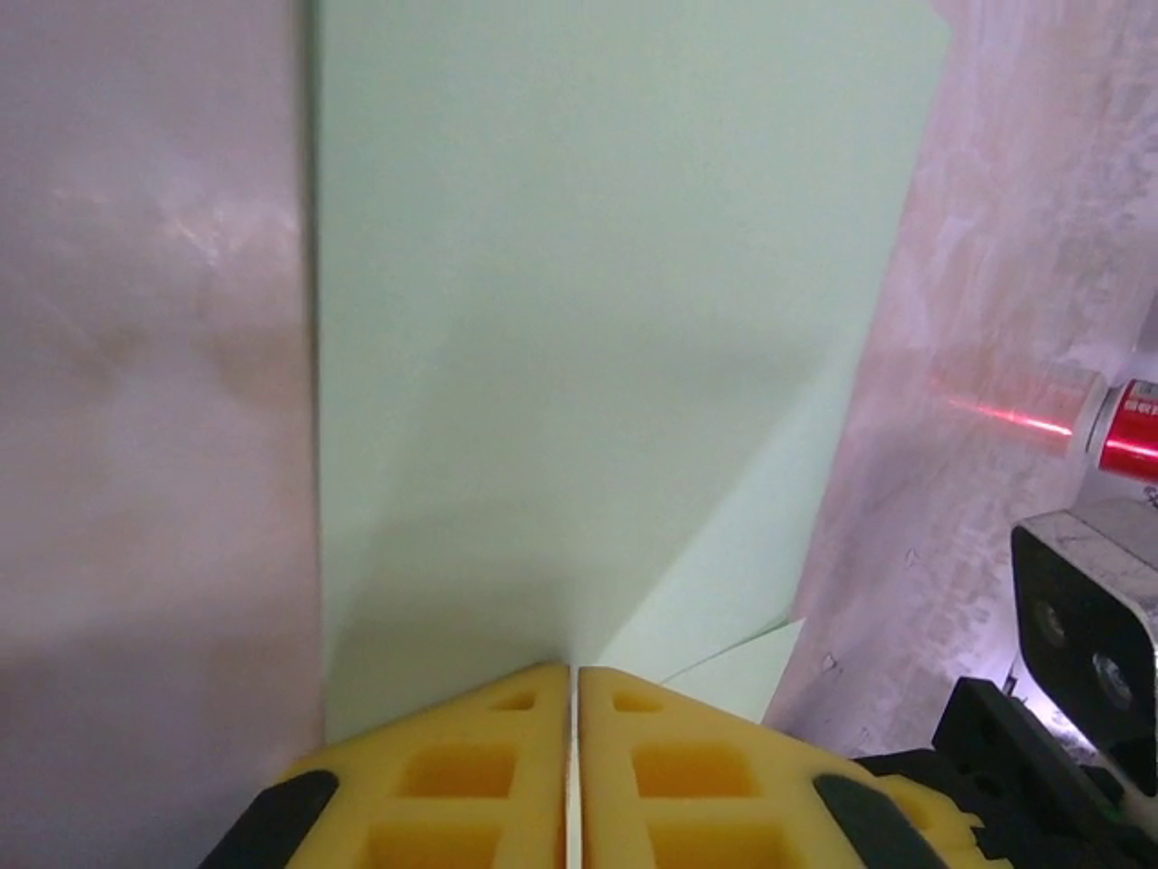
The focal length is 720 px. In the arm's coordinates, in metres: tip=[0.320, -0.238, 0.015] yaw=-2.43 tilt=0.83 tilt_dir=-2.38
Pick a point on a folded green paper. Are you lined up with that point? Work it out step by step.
Folded green paper: pixel (597, 326)
Going straight down, the gripper lands at: (558, 690)
Error right in the image ~ 0.005 m
Error up in the image ~ 0.049 m
Image right, in the arm's axes = (cos(yaw), sin(yaw)) = (cos(-2.43), sin(-2.43)) = (-0.757, -0.653)
Image up, in the arm's axes = (-sin(yaw), cos(yaw)) = (0.653, -0.757)
Move = error right * image right + error up * image up = 0.005 * (-0.757, -0.653) + 0.049 * (0.653, -0.757) = (0.028, -0.040) m
New position = tip + move = (0.320, -0.238) + (0.028, -0.040) = (0.348, -0.278) m
Distance to move = sqrt(0.028**2 + (-0.040)**2) = 0.049 m
Lined up (within 0.02 m)? 0.049 >= 0.02, so no
